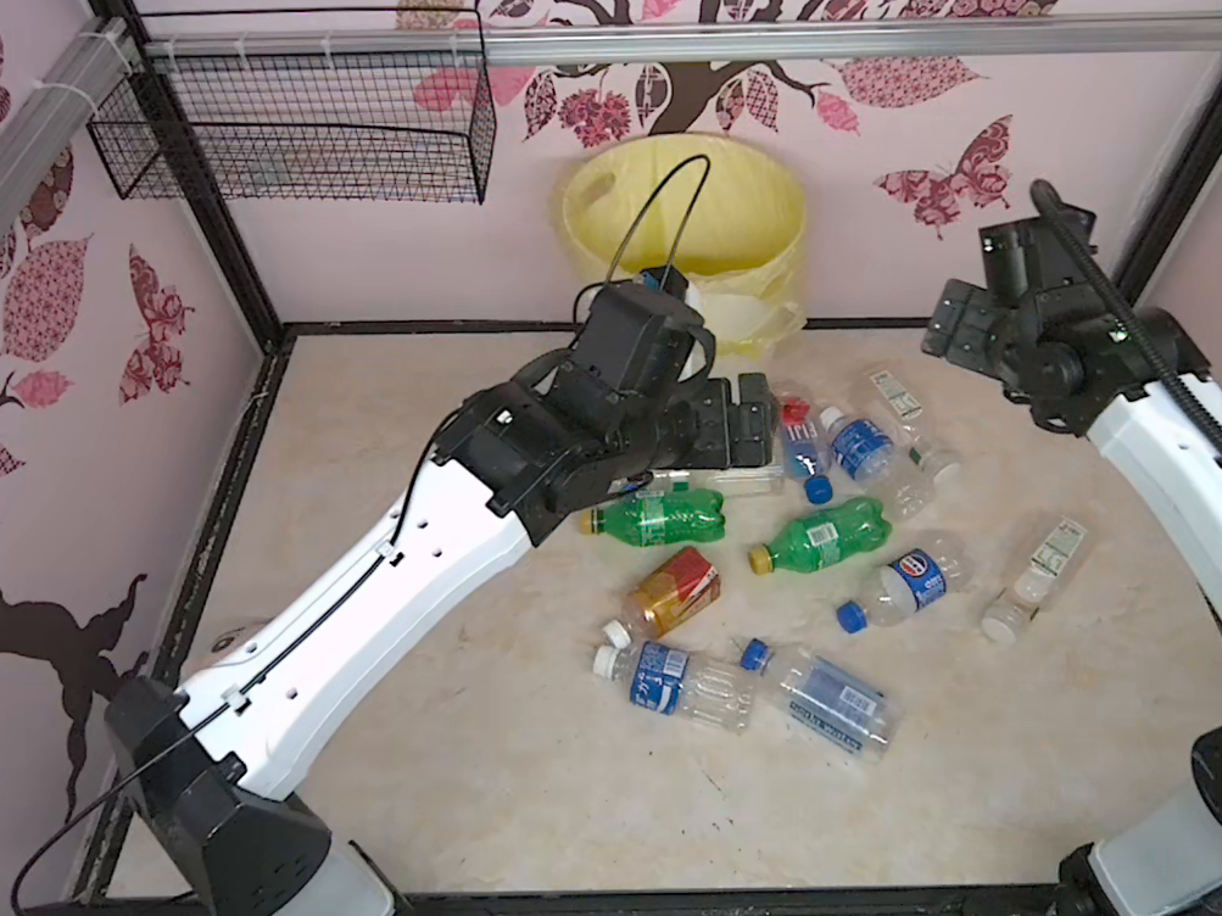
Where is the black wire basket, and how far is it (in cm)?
(383, 87), 94.3 cm
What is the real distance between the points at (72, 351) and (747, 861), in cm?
79.7
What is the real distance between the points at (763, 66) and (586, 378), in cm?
62.5
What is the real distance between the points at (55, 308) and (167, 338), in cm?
19.3
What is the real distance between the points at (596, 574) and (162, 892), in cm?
49.4
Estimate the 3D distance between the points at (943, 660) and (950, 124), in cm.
62.6
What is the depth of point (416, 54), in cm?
93.0
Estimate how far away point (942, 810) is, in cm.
83.2
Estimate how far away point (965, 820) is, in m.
0.830
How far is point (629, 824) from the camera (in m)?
0.828
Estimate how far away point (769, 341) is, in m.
0.944
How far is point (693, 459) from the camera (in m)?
0.631
